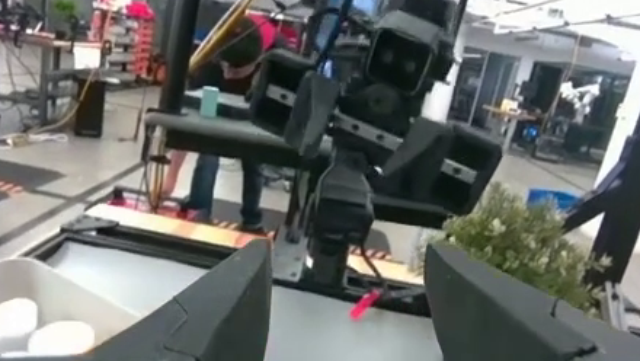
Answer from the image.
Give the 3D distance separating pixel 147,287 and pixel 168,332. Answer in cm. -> 55.7
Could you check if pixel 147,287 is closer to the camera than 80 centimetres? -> Yes
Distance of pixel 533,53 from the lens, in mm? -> 4479
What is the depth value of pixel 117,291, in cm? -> 55.6
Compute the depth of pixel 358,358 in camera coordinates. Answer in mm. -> 528
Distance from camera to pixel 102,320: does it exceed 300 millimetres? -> Yes
